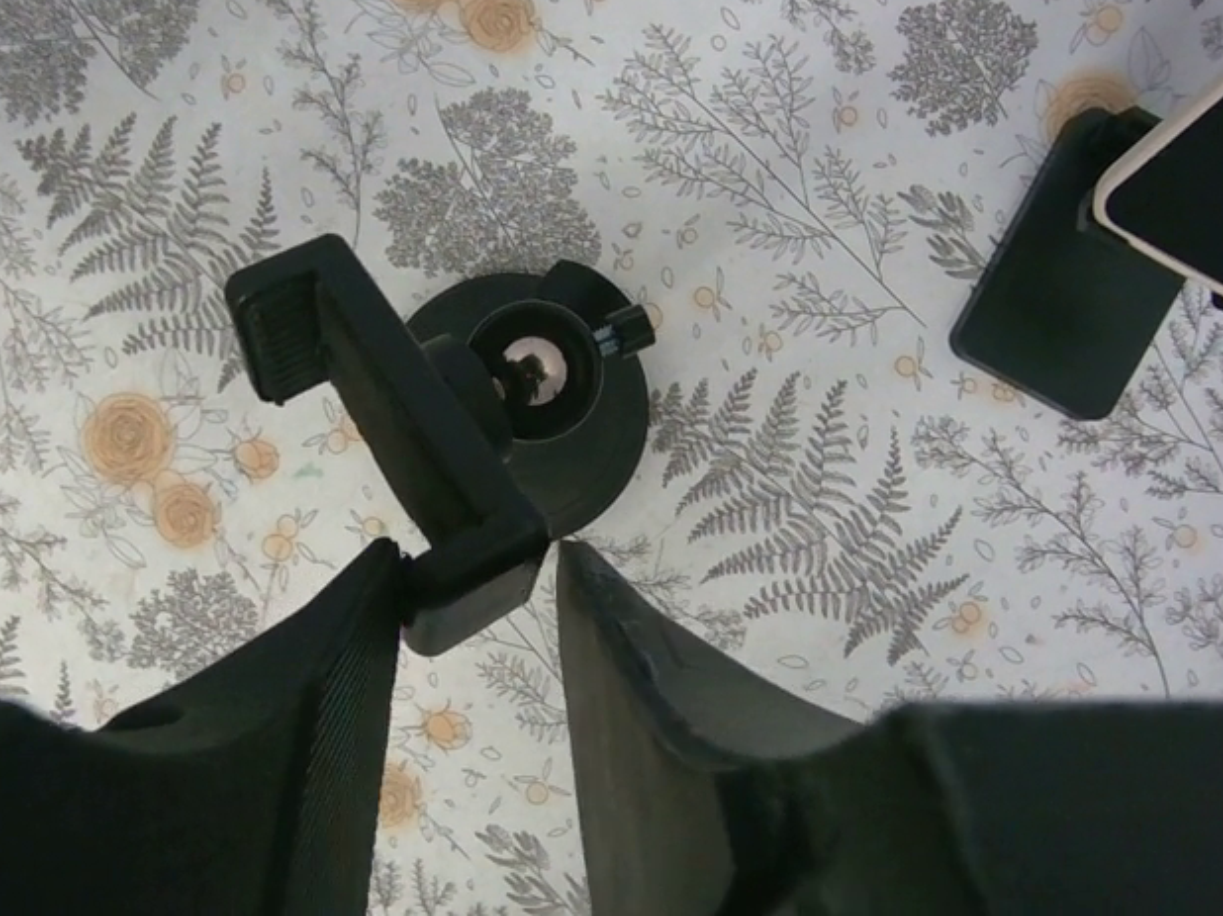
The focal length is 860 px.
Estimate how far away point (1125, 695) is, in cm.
35.3
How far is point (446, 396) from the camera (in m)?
0.142
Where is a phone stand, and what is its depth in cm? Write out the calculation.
Position in the image: (1055, 327)
Opposite edges: (1015, 213), (1173, 300)
Size in pixels = sqrt((1173 - 1015)**2 + (300 - 213)**2) = 180 px
Actual size ~ 7.2 cm
Distance from the camera = focal length * actual size / size in pixels = 860 * 7.2 / 180 = 34.4 cm
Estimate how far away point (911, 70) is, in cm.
35.5
